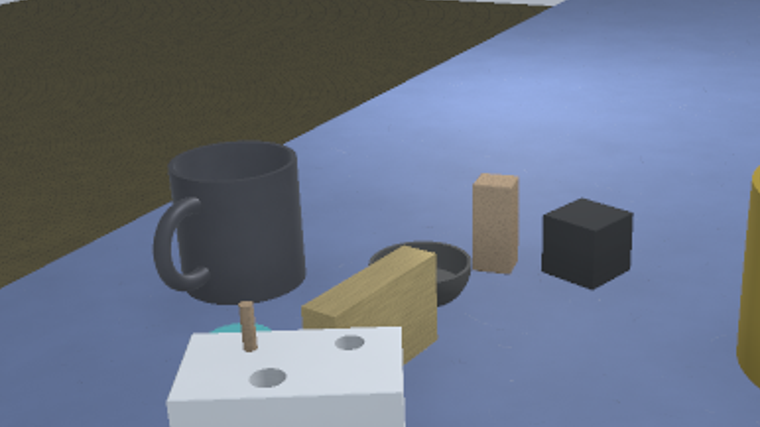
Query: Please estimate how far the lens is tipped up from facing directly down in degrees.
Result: 68
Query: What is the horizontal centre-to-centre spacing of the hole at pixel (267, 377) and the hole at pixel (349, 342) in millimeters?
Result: 43
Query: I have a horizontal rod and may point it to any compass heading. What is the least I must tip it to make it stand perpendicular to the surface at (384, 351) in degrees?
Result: 90
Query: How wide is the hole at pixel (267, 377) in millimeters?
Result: 16
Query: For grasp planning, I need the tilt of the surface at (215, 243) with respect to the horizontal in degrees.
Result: 90
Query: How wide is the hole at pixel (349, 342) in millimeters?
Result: 13
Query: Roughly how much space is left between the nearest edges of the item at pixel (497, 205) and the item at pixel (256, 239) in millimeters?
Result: 106
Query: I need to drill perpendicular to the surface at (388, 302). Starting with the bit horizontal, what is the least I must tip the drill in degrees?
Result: 0
